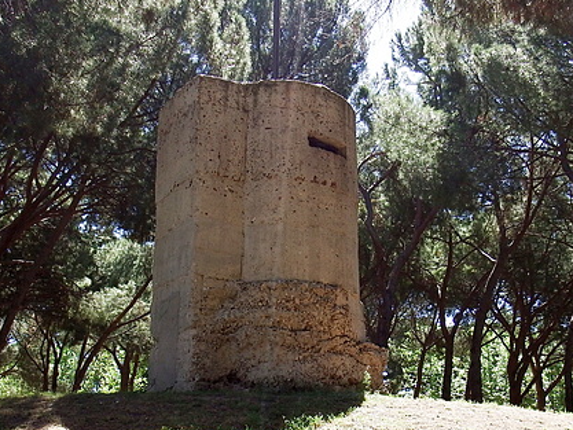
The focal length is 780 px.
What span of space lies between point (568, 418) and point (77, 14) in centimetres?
773

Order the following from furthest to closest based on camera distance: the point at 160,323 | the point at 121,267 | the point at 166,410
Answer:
the point at 121,267, the point at 160,323, the point at 166,410

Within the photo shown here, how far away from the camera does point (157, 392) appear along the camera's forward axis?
8.52 meters

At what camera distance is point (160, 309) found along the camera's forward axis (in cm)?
946

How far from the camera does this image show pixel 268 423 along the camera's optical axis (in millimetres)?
7087

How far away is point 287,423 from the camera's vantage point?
23.2 feet

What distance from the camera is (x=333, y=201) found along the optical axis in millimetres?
9661

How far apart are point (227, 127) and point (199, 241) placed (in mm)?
1553

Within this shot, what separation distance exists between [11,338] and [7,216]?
12098 mm

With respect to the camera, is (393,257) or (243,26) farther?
(393,257)

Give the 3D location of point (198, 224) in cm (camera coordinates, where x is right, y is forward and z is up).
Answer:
(-103, 911, -12)

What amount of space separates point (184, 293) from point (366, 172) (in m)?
9.40

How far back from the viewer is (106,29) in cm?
1114

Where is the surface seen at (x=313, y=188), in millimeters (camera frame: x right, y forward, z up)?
(323, 9541, 306)

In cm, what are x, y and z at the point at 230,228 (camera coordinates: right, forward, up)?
(-68, 933, -17)

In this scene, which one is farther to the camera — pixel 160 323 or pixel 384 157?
pixel 384 157

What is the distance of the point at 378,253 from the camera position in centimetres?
1731

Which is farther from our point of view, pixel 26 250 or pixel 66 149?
pixel 26 250

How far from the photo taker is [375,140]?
1602cm

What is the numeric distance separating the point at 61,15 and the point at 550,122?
7.58 meters

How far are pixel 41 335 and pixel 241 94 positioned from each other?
16.1 metres

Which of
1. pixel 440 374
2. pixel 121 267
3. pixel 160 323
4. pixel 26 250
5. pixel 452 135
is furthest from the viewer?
pixel 440 374

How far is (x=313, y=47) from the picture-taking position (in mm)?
17084
